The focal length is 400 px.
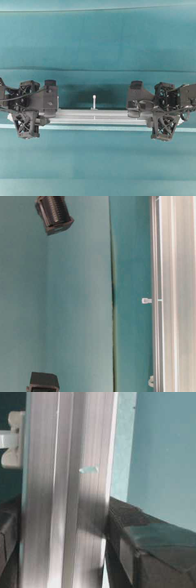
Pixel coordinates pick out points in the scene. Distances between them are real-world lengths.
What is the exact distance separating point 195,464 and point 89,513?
85mm

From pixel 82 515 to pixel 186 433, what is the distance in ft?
0.280

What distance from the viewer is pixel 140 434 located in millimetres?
188

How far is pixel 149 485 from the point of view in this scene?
0.194 meters

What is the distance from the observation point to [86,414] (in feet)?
0.397

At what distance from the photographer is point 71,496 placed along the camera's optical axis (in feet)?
0.411

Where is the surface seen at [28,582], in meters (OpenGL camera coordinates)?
(-0.022, -0.030, -0.127)

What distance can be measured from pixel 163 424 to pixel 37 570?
0.317 feet

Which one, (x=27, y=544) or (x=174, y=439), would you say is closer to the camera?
(x=27, y=544)

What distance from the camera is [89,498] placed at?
4.95 inches

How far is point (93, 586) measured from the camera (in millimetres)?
132

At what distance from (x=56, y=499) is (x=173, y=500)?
88 mm

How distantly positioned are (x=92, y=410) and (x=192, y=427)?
0.082 metres

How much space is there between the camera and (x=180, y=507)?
0.198 metres

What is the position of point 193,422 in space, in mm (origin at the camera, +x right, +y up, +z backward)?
(44, 32, -189)

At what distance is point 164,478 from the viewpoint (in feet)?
0.636

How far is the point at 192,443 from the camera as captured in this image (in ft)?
0.627

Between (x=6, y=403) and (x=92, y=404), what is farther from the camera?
(x=6, y=403)

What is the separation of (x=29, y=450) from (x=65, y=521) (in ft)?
0.085

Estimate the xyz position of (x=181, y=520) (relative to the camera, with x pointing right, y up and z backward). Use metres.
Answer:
(0.041, -0.015, -0.200)
